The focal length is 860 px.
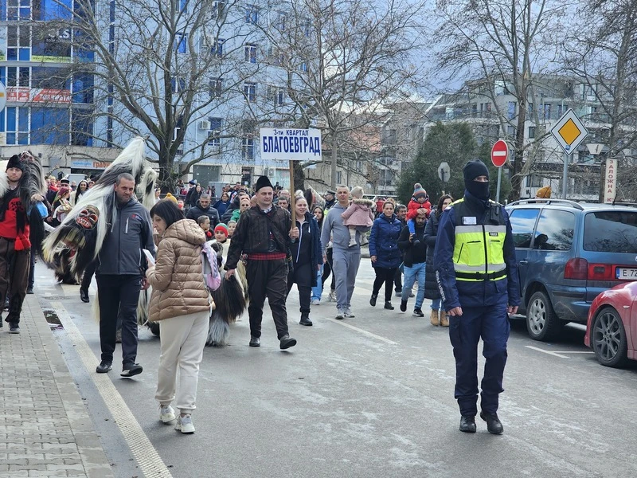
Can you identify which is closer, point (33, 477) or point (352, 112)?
point (33, 477)

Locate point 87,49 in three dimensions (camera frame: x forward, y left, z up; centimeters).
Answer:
(3331, 895, 734)

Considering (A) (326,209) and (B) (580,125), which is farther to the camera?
(A) (326,209)

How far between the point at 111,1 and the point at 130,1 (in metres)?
1.52

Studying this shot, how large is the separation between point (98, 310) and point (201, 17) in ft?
90.1

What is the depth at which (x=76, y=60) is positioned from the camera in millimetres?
33281

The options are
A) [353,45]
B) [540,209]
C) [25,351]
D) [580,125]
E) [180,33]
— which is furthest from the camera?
[180,33]

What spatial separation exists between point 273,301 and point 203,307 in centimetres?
343

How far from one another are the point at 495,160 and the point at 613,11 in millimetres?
5959

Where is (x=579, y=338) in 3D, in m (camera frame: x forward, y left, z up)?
(11.87, -3.61, -1.37)

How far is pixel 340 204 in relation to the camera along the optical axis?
46.1 feet

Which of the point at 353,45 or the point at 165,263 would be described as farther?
the point at 353,45

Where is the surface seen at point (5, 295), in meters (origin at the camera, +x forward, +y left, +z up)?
(9.86, 3.59, -0.65)

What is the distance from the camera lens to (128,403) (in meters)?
7.19

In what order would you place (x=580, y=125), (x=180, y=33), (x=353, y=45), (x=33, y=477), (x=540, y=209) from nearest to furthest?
1. (x=33, y=477)
2. (x=540, y=209)
3. (x=580, y=125)
4. (x=353, y=45)
5. (x=180, y=33)

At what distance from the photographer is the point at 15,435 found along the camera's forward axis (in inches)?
226

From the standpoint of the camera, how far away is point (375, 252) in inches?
554

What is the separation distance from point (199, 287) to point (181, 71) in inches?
1139

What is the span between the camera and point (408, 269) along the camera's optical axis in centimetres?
1383

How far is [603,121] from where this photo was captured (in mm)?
36969

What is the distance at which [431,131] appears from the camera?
44.2 metres

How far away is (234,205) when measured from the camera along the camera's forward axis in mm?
23078

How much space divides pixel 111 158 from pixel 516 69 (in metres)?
25.1
